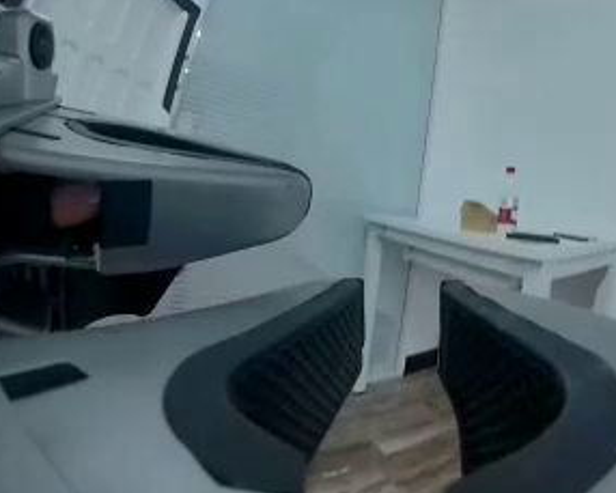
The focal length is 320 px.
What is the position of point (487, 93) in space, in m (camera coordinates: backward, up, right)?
(-1.290, 0.705, 0.862)

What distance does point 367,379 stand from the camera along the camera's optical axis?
1.505 m

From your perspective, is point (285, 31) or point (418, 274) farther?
point (418, 274)

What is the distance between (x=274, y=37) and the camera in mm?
1079

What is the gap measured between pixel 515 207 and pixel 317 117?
2.646 feet

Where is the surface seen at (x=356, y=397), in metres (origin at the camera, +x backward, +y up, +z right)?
(-1.450, -0.650, 0.178)

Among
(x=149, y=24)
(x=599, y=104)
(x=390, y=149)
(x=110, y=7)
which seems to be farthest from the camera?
(x=390, y=149)

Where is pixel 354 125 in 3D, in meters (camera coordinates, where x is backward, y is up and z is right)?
(-1.273, 0.485, 0.177)

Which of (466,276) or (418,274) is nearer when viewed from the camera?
(466,276)

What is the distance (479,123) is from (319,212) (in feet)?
2.922

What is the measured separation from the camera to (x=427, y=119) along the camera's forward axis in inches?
55.13

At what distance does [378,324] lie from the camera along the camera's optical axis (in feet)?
4.872

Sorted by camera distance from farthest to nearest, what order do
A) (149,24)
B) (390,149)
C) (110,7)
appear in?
(390,149) > (149,24) > (110,7)

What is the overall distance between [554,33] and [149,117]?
1.537m

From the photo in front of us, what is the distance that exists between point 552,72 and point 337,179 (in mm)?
1041

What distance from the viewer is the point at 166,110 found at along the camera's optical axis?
684 mm

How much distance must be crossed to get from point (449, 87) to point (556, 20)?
0.629 meters

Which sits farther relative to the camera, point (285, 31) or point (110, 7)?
point (285, 31)

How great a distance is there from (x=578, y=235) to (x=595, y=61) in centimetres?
70.5

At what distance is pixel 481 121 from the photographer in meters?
1.343

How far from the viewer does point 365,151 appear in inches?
51.59

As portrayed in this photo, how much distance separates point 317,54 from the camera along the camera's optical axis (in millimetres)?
1150

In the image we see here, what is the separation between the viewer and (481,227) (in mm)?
1036
